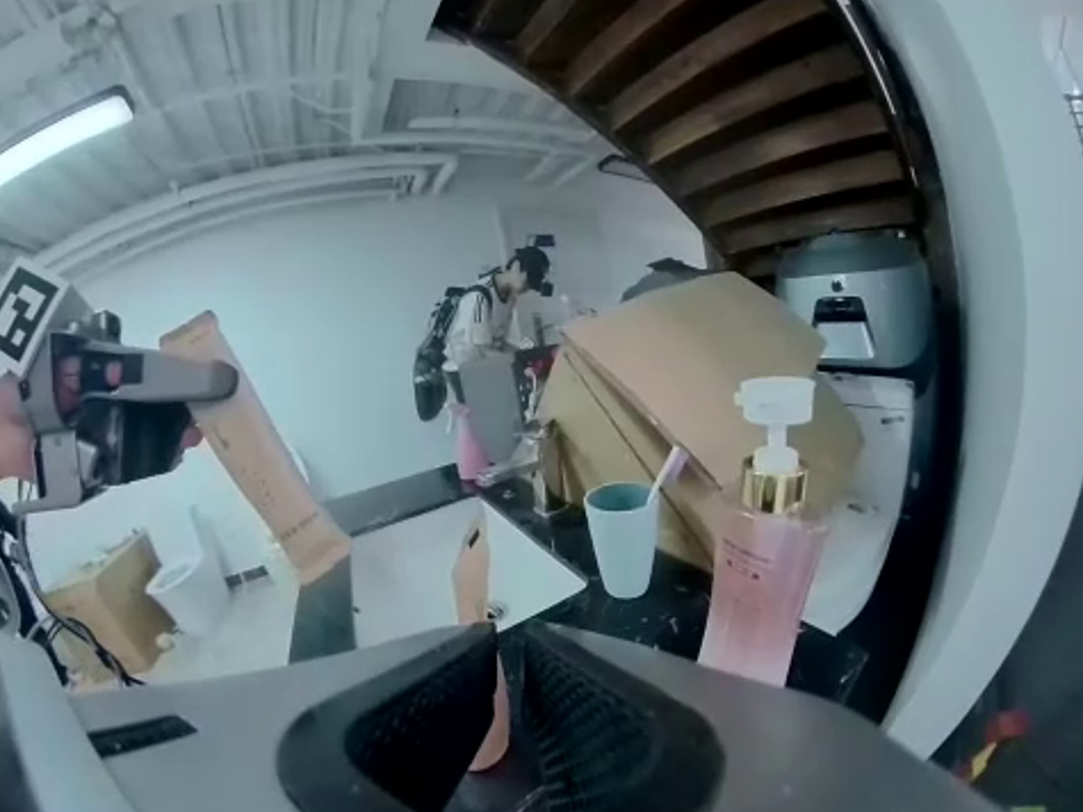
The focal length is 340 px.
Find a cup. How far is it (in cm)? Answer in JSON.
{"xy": [623, 539], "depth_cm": 35.3}
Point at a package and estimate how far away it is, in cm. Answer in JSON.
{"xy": [263, 475], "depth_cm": 21.1}
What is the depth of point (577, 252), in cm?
302.0
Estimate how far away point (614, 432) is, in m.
0.435
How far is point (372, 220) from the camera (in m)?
2.180
